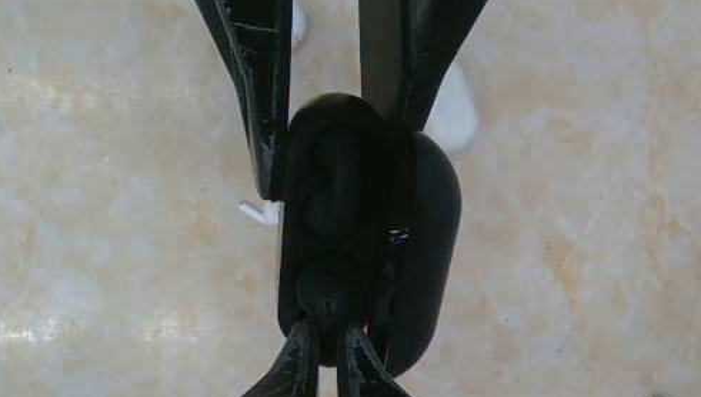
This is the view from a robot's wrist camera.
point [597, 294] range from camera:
0.489 meters
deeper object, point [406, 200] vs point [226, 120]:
Point [226, 120]
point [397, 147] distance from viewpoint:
0.137 meters
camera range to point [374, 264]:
0.143 meters
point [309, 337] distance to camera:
0.125 meters
